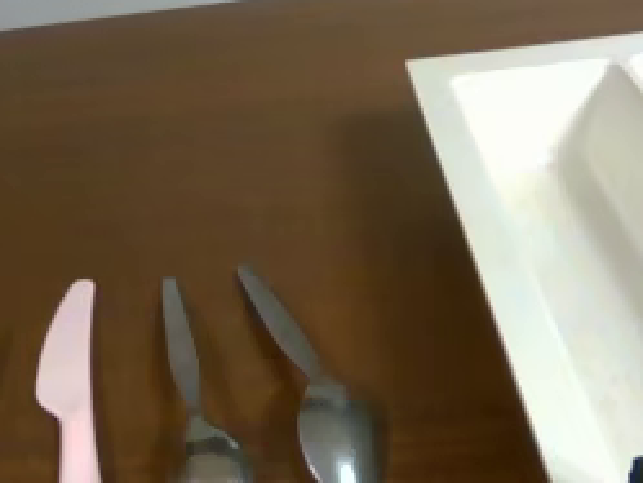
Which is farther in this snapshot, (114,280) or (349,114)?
(349,114)

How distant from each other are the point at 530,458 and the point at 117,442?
0.470 ft

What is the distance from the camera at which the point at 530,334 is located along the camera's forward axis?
0.271m

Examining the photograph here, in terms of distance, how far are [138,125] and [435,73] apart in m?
0.180

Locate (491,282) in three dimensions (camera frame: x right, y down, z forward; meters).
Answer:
(0.056, 0.014, 0.289)

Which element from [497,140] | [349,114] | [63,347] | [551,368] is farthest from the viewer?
[349,114]

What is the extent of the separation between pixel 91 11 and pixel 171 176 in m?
0.236

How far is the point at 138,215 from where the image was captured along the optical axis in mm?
407

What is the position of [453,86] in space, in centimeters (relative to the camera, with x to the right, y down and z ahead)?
(5.8, -7.0, 38.5)

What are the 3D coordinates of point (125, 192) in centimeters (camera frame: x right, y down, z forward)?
(-10.2, -2.5, 42.4)

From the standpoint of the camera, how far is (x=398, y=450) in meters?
0.293

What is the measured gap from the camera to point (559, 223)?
0.378 meters

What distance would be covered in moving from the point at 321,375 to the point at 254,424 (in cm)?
3.1

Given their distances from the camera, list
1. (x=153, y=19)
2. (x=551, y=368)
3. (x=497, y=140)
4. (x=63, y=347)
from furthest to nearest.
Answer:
(x=153, y=19), (x=497, y=140), (x=63, y=347), (x=551, y=368)

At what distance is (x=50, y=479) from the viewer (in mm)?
291

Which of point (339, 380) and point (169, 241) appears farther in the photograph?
point (169, 241)

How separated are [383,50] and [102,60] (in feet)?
0.610

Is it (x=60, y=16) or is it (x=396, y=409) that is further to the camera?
(x=60, y=16)

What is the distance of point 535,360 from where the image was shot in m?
0.262

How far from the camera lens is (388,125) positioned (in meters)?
0.455

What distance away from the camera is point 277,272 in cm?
36.9

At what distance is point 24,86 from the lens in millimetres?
529

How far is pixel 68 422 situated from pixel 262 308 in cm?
8.9
